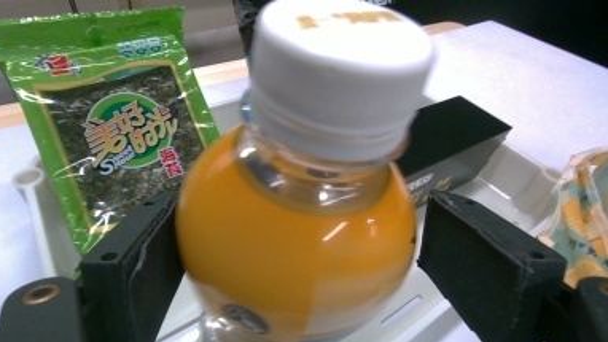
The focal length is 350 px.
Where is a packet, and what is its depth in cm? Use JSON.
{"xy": [96, 67], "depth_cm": 21.6}
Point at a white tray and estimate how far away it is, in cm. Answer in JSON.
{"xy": [510, 186], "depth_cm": 27.6}
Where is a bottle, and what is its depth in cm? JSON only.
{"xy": [296, 218], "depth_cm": 6.2}
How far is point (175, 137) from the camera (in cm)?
23.0
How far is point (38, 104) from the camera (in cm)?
19.9
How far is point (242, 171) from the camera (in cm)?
6.6
